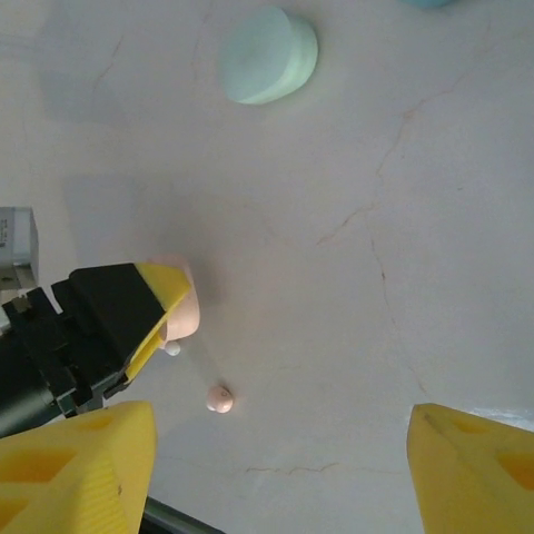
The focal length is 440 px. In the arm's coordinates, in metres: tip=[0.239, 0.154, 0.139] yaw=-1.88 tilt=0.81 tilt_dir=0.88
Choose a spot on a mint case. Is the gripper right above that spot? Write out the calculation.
Mint case: at (268, 53)
Going straight down, the gripper lands at: (492, 305)
Error right in the picture ≈ -0.105 m
Error up in the picture ≈ 0.112 m
Picture right, in the arm's axes = (cos(yaw), sin(yaw)) = (cos(-1.88), sin(-1.88)) = (-0.304, -0.953)
Picture up, in the arm's axes = (-sin(yaw), cos(yaw)) = (0.953, -0.304)
Move = error right × picture right + error up × picture up = -0.105 × (-0.304, -0.953) + 0.112 × (0.953, -0.304) = (0.139, 0.066) m
Target = tip + move = (0.239, 0.154) + (0.139, 0.066) = (0.378, 0.220) m
Length of the move = √(0.139² + 0.066²) = 0.154 m
Lined up (within 0.02 m)? 0.154 ≥ 0.02, so no
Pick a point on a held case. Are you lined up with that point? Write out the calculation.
Held case: at (186, 315)
Going straight down, the gripper lands at: (492, 305)
Error right in the picture ≈ -0.177 m
Error up in the picture ≈ -0.037 m
Picture right, in the arm's axes = (cos(yaw), sin(yaw)) = (cos(-1.88), sin(-1.88)) = (-0.304, -0.953)
Picture up, in the arm's axes = (-sin(yaw), cos(yaw)) = (0.953, -0.304)
Move = error right × picture right + error up × picture up = -0.177 × (-0.304, -0.953) + (-0.037) × (0.953, -0.304) = (0.019, 0.180) m
Target = tip + move = (0.239, 0.154) + (0.019, 0.180) = (0.258, 0.334) m
Length of the move = √(0.019² + 0.180²) = 0.181 m
Lined up (within 0.02 m)? 0.181 ≥ 0.02, so no
